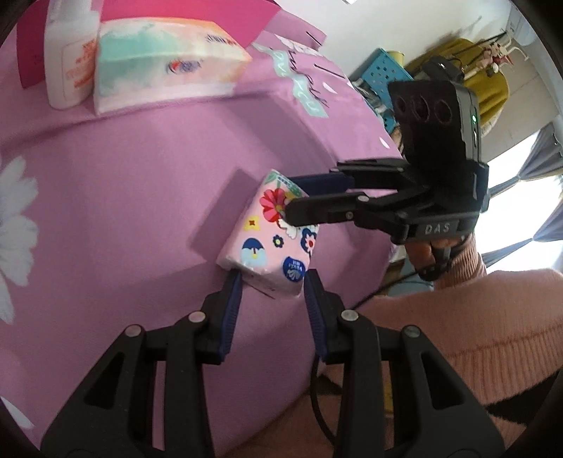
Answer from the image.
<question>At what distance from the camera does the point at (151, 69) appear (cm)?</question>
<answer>9.6 centimeters</answer>
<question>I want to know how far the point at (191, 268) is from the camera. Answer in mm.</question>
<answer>116 millimeters</answer>
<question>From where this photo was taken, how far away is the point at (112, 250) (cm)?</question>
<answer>9.3 centimeters</answer>
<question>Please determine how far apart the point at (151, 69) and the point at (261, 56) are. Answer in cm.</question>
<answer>20.5 centimeters</answer>
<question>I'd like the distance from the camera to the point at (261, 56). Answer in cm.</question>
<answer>24.0 centimeters</answer>
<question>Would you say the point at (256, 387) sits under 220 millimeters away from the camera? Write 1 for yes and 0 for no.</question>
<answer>1</answer>
